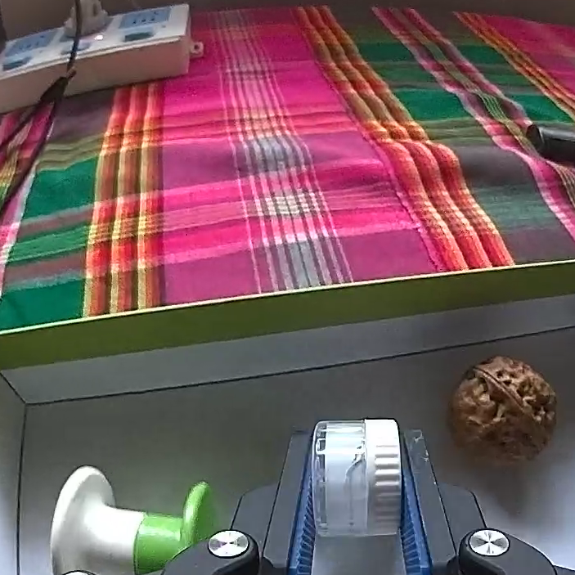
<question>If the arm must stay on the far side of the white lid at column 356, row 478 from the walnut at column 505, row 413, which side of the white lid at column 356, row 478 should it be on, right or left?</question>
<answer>left</answer>
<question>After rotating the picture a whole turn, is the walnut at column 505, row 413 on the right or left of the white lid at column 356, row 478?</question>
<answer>right</answer>
